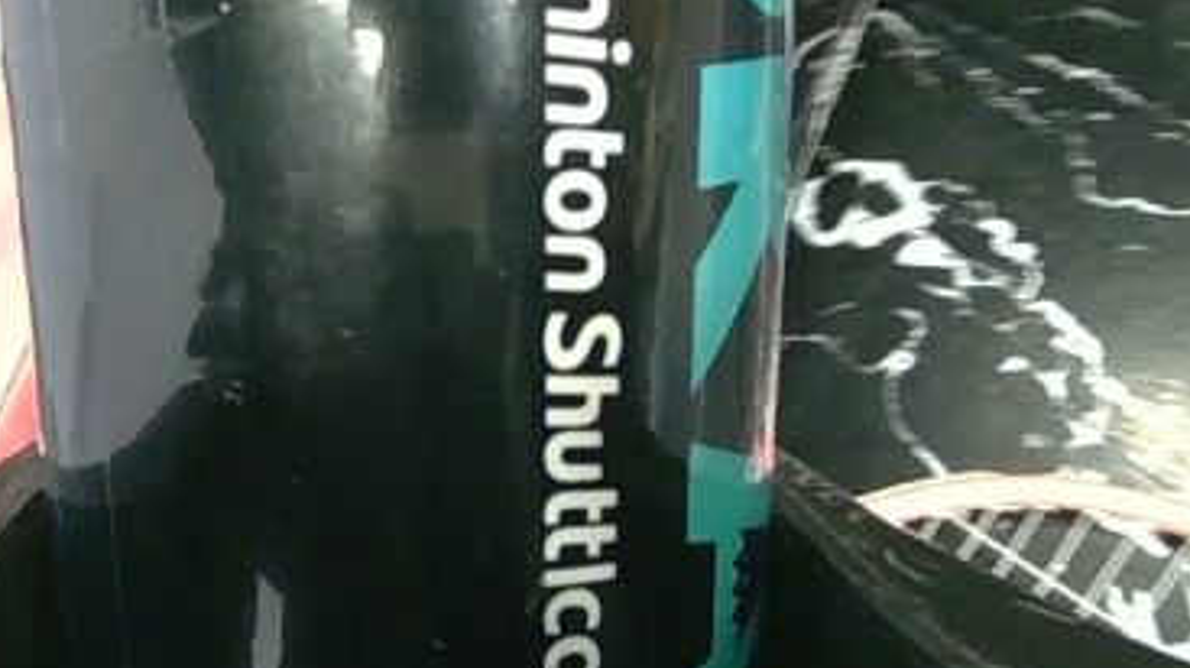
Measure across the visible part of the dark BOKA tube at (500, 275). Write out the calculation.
Physical size ≈ 5.7 cm
Opposite edges: (30, 275), (776, 275)
Size in pixels = 776 - 30 = 746 px
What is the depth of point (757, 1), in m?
0.090
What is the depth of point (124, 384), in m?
0.092
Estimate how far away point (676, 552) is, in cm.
9.5
